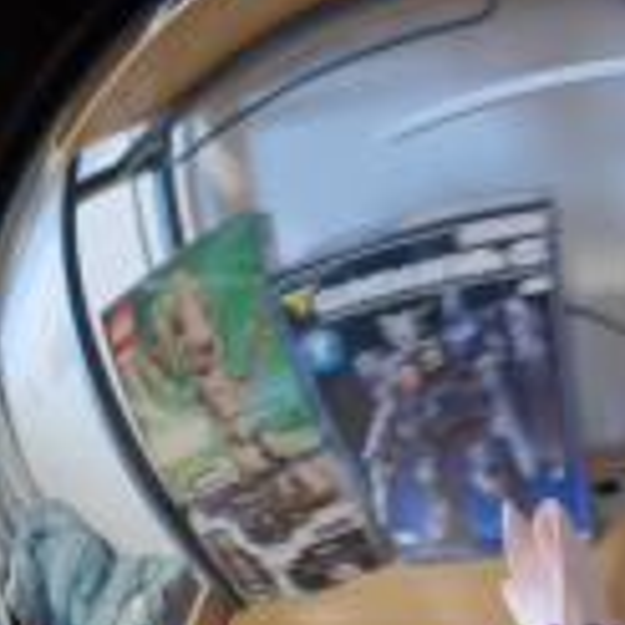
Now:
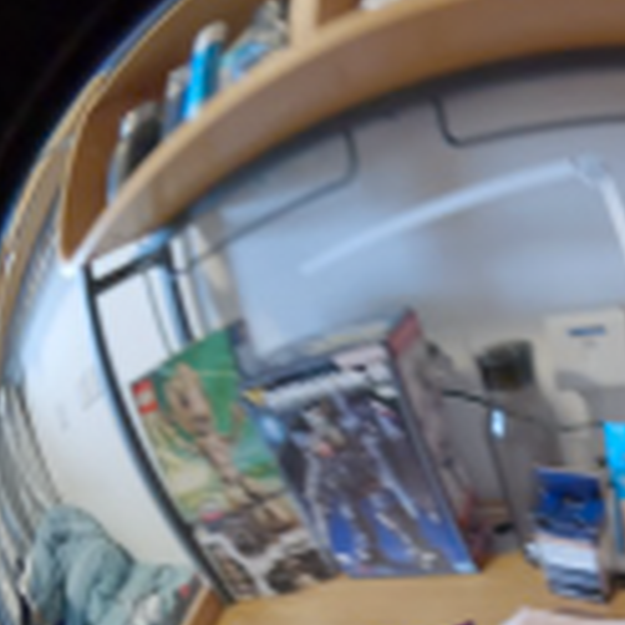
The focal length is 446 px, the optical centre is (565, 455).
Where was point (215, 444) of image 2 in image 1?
[221, 385]
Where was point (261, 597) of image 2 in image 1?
[282, 598]
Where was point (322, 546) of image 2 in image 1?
[374, 523]
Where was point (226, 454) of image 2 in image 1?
[235, 400]
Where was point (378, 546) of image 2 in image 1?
[463, 518]
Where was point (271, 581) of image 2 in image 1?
[297, 577]
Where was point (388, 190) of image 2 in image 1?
[485, 69]
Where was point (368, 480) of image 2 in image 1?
[471, 423]
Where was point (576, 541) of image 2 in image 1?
out of view
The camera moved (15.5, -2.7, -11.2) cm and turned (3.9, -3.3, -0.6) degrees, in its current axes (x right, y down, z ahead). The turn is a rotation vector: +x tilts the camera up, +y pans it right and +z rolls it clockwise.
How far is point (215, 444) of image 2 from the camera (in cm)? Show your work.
Match in image 1: (221, 385)
Lens distortion: too large to triangulate
Estimated depth ~ 41.5 cm
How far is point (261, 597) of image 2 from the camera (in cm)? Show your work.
Match in image 1: (282, 598)
Lens distortion: too large to triangulate
Estimated depth ~ 51.7 cm
